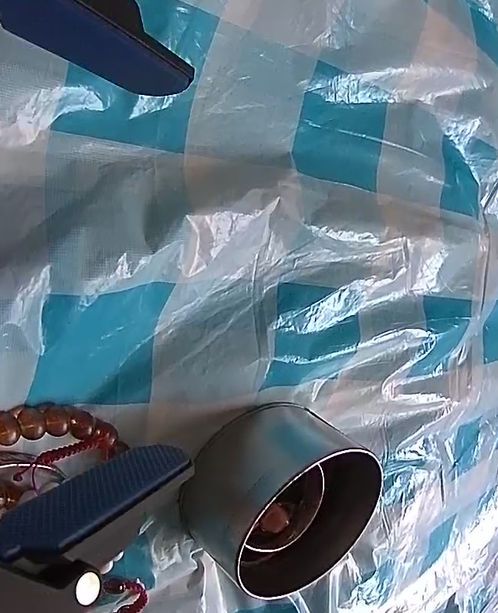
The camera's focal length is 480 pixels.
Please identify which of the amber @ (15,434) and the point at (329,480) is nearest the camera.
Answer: The amber @ (15,434)
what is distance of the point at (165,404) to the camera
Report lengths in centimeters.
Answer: 19.8 cm
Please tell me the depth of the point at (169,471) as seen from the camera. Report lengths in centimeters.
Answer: 10.6 cm
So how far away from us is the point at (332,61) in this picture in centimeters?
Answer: 19.6 cm
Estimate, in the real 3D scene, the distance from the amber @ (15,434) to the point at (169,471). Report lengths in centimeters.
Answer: 8.0 cm
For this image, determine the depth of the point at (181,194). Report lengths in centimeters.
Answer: 17.1 cm
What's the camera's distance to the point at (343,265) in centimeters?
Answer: 23.0 cm
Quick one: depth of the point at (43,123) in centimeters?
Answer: 13.7 cm
